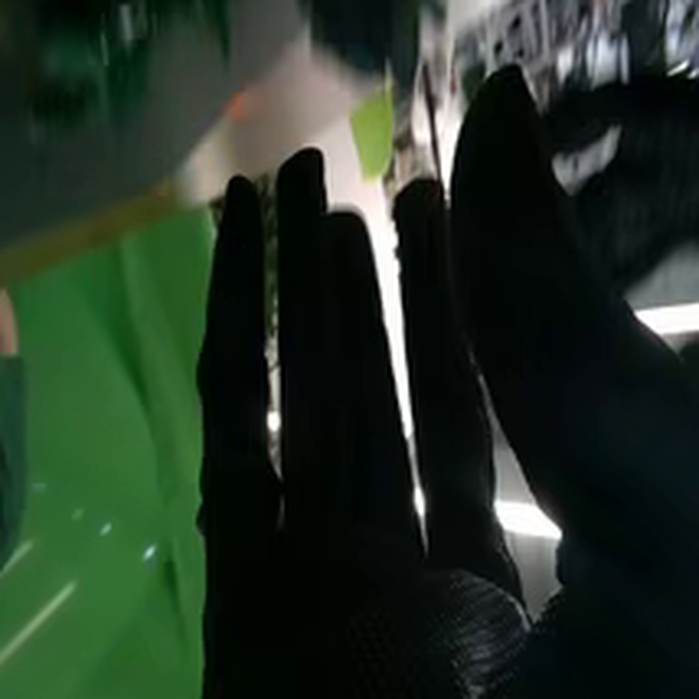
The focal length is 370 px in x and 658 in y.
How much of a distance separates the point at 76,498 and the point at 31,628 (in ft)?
0.68

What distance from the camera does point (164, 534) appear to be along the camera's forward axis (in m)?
1.29

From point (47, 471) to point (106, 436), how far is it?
0.16 meters

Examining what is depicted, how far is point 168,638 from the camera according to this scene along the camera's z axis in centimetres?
128.1

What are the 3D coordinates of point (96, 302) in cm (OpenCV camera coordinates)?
(-79.0, -8.3, 114.2)

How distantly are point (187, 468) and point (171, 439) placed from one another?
3.71 inches

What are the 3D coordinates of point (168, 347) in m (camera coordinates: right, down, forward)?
(-0.661, -0.003, 1.340)

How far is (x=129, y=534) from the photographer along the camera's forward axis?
47.04 inches

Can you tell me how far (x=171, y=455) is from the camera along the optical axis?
133.0cm

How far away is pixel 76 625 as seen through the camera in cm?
106.3

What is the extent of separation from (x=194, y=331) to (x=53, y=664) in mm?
713

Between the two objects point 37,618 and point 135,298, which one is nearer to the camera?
point 37,618

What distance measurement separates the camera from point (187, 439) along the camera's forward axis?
139.2cm

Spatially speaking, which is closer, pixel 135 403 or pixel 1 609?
pixel 1 609

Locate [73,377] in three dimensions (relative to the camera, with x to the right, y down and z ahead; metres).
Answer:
(-0.821, 0.046, 1.088)

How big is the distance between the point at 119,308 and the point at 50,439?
0.946 feet

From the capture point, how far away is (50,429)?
3.401ft

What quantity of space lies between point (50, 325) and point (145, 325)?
10.58 inches

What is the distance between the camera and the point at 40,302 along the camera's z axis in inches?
40.50

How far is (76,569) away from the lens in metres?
1.07

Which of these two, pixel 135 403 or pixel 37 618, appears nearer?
pixel 37 618
